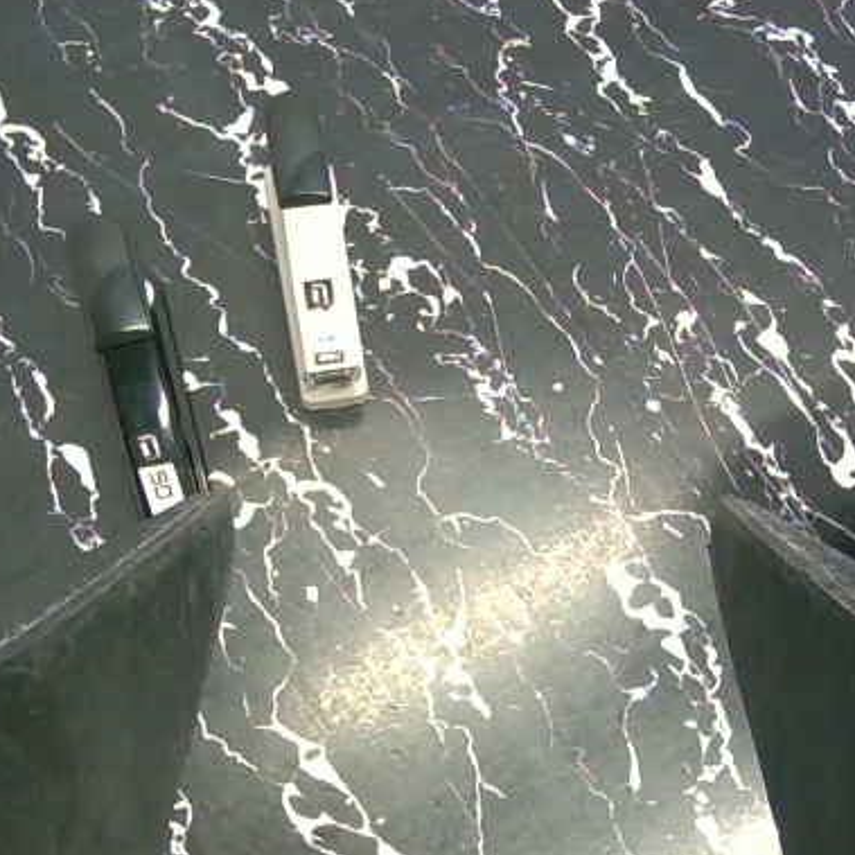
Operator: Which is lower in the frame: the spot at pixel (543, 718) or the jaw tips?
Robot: The spot at pixel (543, 718) is lower in the frame.
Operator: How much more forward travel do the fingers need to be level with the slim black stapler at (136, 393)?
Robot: Something like 16 cm.
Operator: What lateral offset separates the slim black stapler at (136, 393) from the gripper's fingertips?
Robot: From here, 14 cm left.
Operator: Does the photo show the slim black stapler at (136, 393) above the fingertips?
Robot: Yes.
